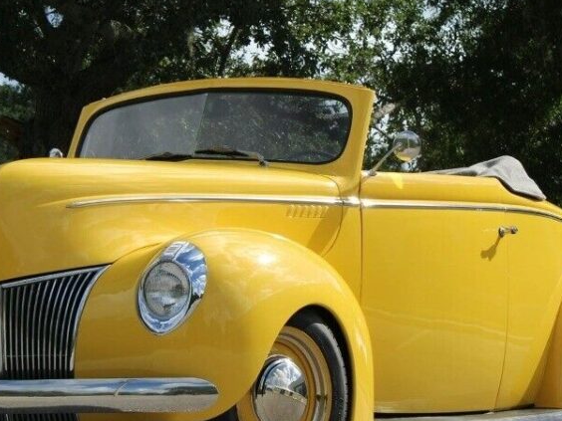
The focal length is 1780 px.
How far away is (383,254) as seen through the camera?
8788 millimetres

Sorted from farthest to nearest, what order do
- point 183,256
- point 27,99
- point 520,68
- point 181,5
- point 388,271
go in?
point 27,99 > point 520,68 > point 181,5 > point 388,271 > point 183,256

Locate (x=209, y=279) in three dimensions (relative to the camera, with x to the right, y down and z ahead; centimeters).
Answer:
(-29, 28, 735)

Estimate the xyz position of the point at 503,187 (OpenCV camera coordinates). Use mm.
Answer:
(1206, -125, 9682)

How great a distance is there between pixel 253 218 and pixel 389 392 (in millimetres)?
1122

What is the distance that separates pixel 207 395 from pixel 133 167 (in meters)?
1.50

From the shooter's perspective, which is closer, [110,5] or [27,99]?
[110,5]

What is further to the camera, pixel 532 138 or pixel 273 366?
pixel 532 138

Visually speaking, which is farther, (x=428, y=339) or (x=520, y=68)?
(x=520, y=68)

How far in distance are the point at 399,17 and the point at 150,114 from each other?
19.8 m

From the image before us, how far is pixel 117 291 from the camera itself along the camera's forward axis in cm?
747

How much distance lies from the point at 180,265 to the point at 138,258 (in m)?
0.28

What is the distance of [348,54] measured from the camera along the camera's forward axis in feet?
93.9

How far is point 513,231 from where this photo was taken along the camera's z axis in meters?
9.56

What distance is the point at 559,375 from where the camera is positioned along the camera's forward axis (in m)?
9.69

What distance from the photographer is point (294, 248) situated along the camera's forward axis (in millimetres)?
7942

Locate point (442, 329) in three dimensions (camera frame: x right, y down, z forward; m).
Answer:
(0.82, 0.60, 9.03)

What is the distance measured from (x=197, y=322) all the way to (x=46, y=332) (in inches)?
29.0

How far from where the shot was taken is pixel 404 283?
8.85 m

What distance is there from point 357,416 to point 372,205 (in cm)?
135

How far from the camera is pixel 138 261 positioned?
7.55 m

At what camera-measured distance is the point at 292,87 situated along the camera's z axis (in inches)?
371

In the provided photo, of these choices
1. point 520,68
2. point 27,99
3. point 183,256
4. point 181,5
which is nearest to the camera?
point 183,256
